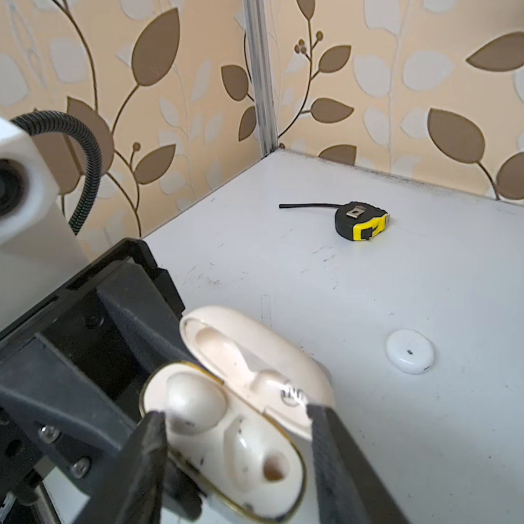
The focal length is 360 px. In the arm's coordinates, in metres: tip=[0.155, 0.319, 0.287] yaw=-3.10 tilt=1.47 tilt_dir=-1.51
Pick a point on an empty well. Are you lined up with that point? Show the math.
Empty well: at (274, 469)
Spot straight below the gripper: (241, 448)
Offset right in the picture ≈ 0.008 m
Offset up in the picture ≈ -0.003 m
Picture right, in the arm's axes = (cos(yaw), sin(yaw)) = (cos(-3.10), sin(-3.10)) = (-0.999, -0.042)
Picture up, in the arm's axes = (-sin(yaw), cos(yaw)) = (0.042, -0.999)
Move = offset right × picture right + offset up × picture up = 0.008 × (-0.999, -0.042) + (-0.003) × (0.042, -0.999) = (-0.008, 0.003) m
Goal = tip + move = (0.155, 0.319) + (-0.008, 0.003) = (0.147, 0.322) m
Length of the move = √((-0.008)² + 0.003²) = 0.009 m
Lined up (within 0.02 m)? 0.009 < 0.02, so yes
